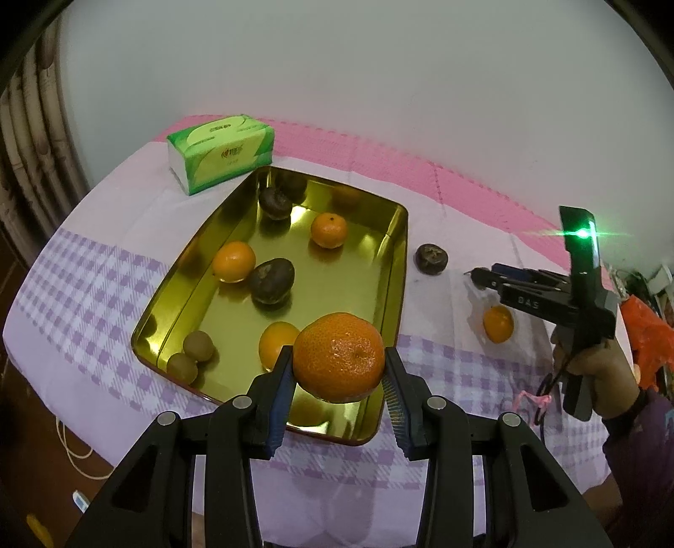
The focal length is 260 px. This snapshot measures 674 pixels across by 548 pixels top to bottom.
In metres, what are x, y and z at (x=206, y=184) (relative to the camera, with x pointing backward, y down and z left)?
(-0.289, -0.132, 0.172)

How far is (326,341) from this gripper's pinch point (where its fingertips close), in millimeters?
35

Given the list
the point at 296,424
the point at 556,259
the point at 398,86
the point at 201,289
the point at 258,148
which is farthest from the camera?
the point at 556,259

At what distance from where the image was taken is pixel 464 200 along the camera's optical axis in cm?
40.9

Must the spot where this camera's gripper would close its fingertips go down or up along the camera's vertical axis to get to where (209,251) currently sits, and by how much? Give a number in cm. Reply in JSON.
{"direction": "up", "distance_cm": 6.7}

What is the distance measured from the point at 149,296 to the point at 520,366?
40.5 centimetres

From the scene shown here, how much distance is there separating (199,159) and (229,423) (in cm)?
30.5

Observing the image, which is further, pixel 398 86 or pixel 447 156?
pixel 447 156

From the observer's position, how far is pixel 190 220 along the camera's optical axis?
26.0 cm

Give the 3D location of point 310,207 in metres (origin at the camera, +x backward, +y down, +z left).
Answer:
(-0.301, -0.094, 0.033)

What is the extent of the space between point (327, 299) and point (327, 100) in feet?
1.32

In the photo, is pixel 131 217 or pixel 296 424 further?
pixel 131 217

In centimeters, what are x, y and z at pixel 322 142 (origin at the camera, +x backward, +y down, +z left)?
(-42.0, -25.9, 2.7)

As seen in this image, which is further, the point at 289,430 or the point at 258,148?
the point at 258,148

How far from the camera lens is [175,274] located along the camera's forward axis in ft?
0.58

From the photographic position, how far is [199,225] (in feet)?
0.84

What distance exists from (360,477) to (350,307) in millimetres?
150

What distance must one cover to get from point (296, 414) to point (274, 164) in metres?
0.34

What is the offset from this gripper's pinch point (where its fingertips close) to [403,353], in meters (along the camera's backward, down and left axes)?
(-0.091, 0.026, -0.059)

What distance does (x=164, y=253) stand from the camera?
0.23m

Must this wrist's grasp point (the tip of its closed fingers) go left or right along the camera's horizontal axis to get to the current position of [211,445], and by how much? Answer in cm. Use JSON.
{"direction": "left", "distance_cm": 3.2}

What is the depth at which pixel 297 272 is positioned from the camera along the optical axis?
0.821 ft

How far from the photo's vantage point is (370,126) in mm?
436

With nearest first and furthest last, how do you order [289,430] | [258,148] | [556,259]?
[289,430] < [258,148] < [556,259]

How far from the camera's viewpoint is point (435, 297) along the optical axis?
268 mm

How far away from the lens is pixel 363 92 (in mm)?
380

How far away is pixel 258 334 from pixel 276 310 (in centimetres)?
2.7
